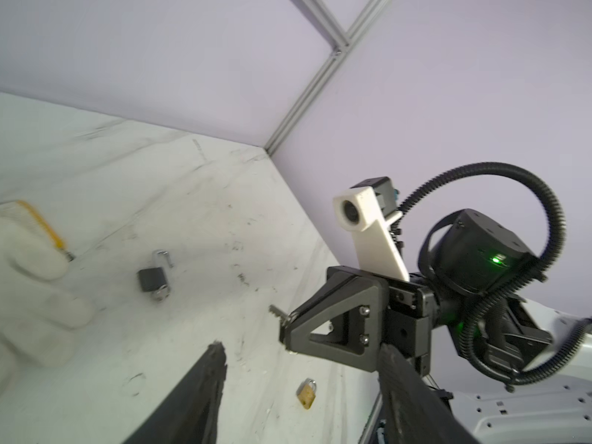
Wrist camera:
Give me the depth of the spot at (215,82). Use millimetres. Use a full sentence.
The distance from the camera to the spot at (215,82) is 590 mm.
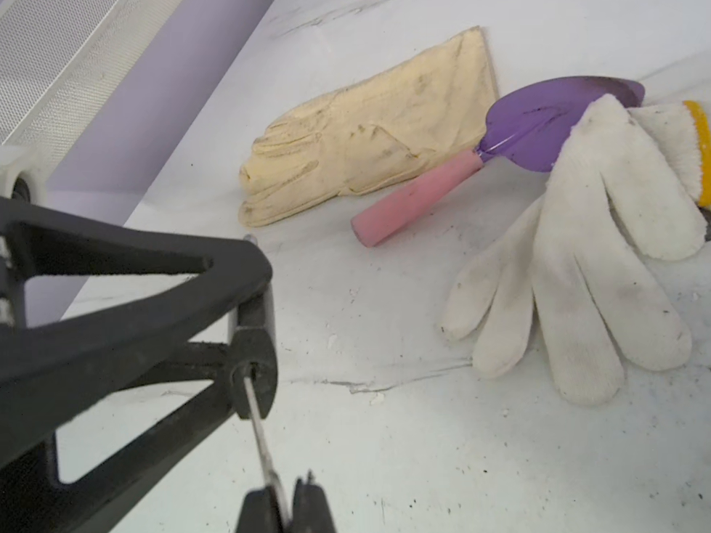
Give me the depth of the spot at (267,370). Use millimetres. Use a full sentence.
The distance from the camera to the spot at (267,370) is 125 mm.
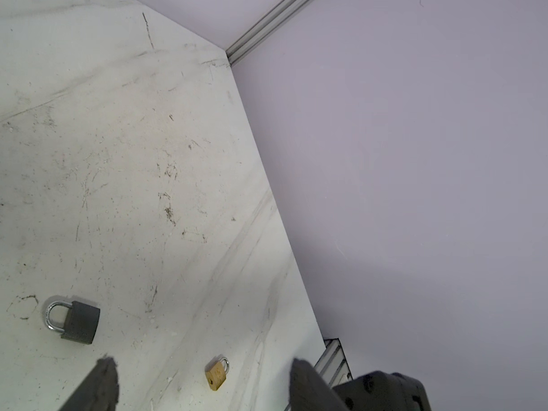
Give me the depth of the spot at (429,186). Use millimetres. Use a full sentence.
The distance from the camera to the spot at (429,186) is 666 mm.
